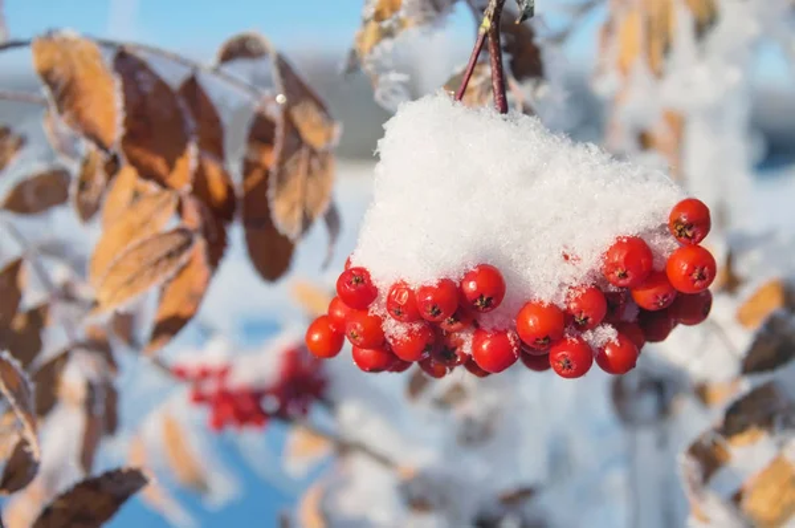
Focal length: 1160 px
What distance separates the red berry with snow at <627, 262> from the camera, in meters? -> 0.217 meters
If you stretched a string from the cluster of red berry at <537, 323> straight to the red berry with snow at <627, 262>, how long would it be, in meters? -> 0.021 meters
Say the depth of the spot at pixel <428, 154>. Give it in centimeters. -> 22.6 centimeters
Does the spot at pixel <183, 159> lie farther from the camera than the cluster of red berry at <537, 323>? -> Yes
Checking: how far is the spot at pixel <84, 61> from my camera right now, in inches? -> 11.1 inches
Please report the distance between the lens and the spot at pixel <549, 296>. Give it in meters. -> 0.222 meters
